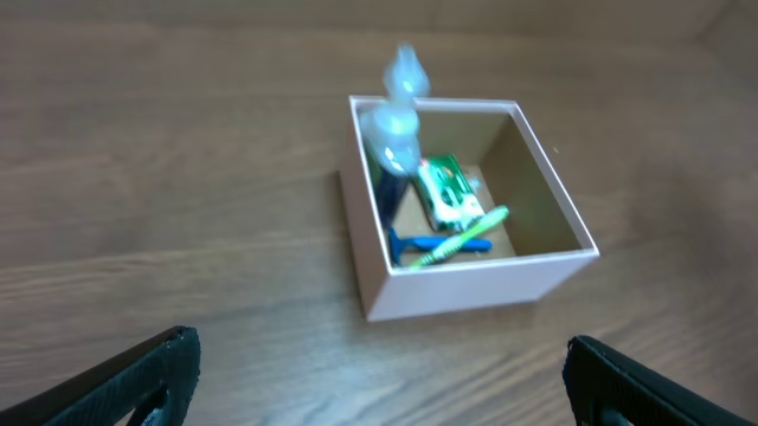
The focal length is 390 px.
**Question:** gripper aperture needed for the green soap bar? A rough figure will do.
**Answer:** Just about 6 cm.

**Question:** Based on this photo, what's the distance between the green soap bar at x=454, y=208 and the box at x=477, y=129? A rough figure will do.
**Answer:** 10 cm

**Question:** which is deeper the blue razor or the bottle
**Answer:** It's the blue razor.

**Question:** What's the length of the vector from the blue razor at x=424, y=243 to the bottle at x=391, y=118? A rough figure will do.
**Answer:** ~14 cm

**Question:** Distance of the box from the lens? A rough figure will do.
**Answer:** Roughly 43 cm from the viewpoint.

